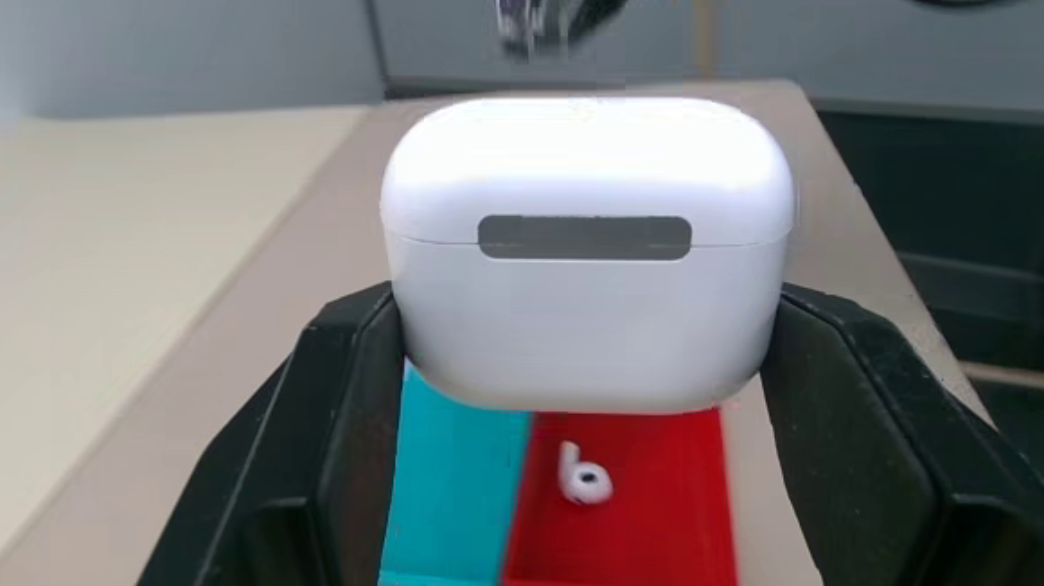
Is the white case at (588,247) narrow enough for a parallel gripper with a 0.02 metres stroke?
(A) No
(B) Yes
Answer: A
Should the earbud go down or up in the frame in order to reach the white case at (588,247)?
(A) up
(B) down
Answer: A
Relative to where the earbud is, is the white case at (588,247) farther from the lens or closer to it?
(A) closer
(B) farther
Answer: A
